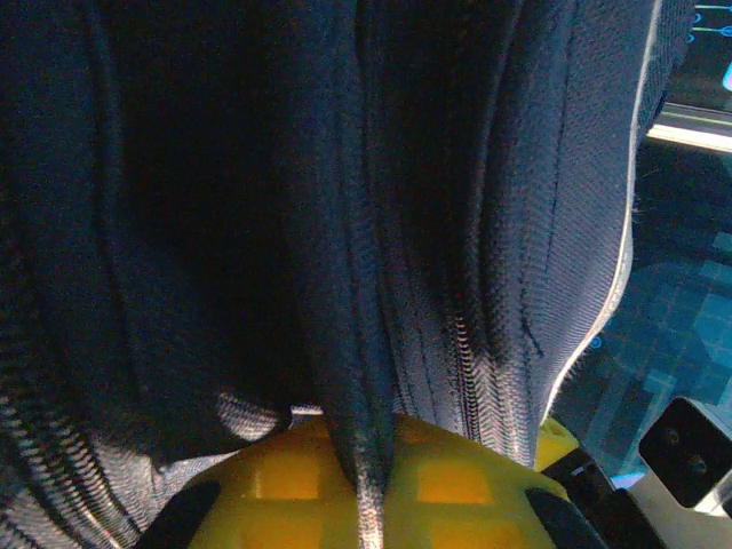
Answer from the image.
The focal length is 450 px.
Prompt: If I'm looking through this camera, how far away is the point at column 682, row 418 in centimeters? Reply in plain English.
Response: Maybe 22.6 cm.

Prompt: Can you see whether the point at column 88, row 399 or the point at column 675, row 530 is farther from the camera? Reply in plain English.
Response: My answer is the point at column 675, row 530.

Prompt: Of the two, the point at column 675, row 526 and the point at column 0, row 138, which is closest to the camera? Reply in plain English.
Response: The point at column 0, row 138 is closer.

